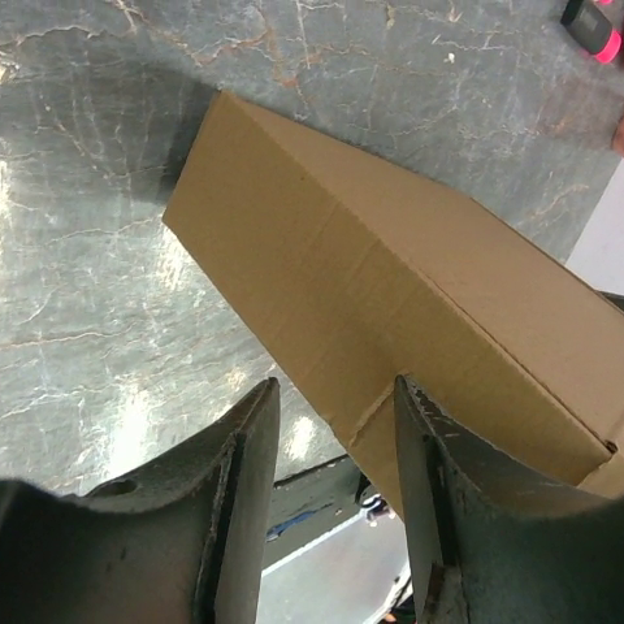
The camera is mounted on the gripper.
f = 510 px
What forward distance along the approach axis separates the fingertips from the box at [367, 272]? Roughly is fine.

0.04 metres.

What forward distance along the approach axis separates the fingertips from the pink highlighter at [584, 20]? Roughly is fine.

0.35 metres.

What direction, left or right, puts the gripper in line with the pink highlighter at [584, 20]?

Right.

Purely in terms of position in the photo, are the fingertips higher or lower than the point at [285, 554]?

Higher.

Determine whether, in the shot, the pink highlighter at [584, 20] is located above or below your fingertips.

Above.

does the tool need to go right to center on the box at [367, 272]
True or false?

True.

